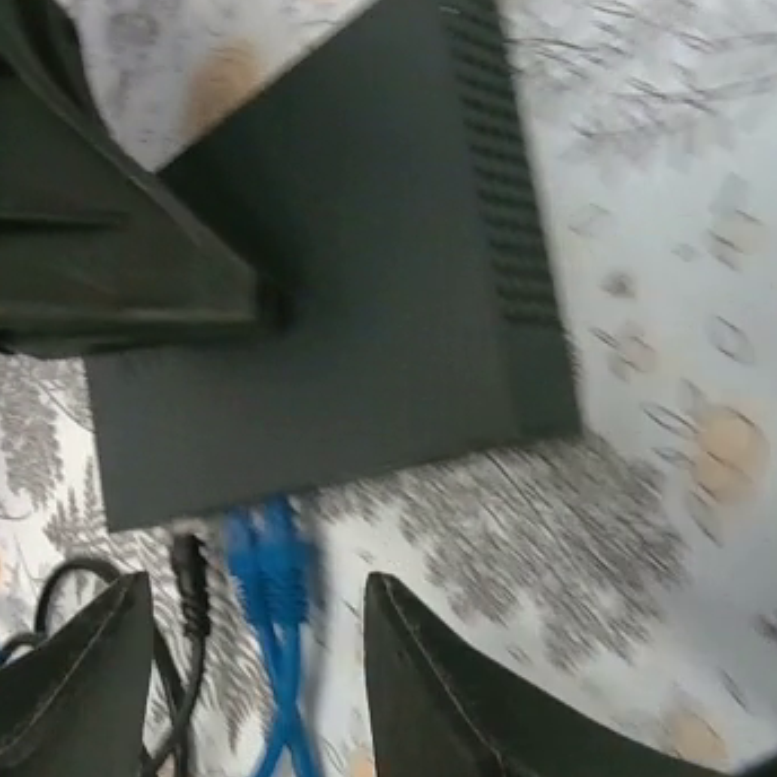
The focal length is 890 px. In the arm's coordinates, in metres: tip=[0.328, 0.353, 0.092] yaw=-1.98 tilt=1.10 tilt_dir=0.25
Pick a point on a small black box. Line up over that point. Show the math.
Small black box: at (367, 181)
Where the gripper would land: (522, 546)
Offset right in the image ~ -0.023 m
Offset up in the image ~ 0.078 m
Image right, in the arm's axes = (cos(yaw), sin(yaw)) = (cos(-1.98), sin(-1.98)) = (-0.398, -0.917)
Image up, in the arm's axes = (-sin(yaw), cos(yaw)) = (0.917, -0.398)
Move = offset right * image right + offset up * image up = -0.023 * (-0.398, -0.917) + 0.078 * (0.917, -0.398) = (0.081, -0.010) m
Target = tip + move = (0.328, 0.353) + (0.081, -0.010) = (0.409, 0.343) m
Length of the move = sqrt(0.081**2 + (-0.010)**2) = 0.082 m
Lined up before the move (within 0.02 m)? 0.082 >= 0.02, so no
